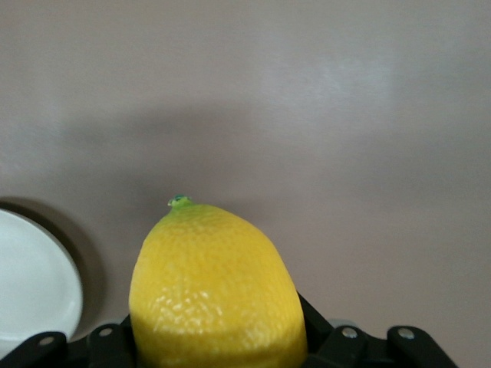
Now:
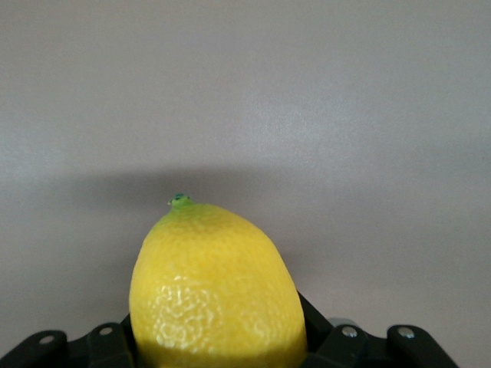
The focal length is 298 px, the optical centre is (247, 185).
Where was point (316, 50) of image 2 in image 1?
[457, 103]
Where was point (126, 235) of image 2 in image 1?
[316, 241]
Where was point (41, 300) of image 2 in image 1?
hidden
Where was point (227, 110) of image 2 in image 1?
[390, 151]
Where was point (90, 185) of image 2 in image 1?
[291, 209]
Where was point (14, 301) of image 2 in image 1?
hidden
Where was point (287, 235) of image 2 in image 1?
[427, 233]
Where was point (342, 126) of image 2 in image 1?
[472, 156]
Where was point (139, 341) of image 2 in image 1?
on the gripper
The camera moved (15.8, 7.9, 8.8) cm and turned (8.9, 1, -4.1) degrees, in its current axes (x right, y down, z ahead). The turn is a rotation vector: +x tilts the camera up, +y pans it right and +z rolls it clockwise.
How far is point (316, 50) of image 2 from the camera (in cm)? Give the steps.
In image 1: (457, 103)
Lens distortion: small
Corrected for the turn = (457, 103) rotated by (-8.9, -1, 4.1) degrees = (448, 166)
Parallax in x = 448 − 316 = 132 px
Pixels from centre = 448 − 247 = 201 px
Depth = (focal length × move right − pixels from centre × move ahead) ÷ parallax = (298 × 15.8 − 201 × 8.8) ÷ 132 = (4708.4 − 1768.8) ÷ 132 = 2939.6 ÷ 132 = 22.3 cm
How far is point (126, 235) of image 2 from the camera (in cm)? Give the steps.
In image 1: (316, 241)
Lens distortion: small
Corrected for the turn = (316, 241) rotated by (-8.9, -1, 4.1) degrees = (307, 295)
Parallax in x = 307 − 126 = 181 px
Pixels from centre = 307 − 247 = 60 px
Depth = (focal length × move right − pixels from centre × move ahead) ÷ parallax = (298 × 15.8 − 60 × 8.8) ÷ 181 = (4708.4 − 528) ÷ 181 = 4180.4 ÷ 181 = 23.1 cm
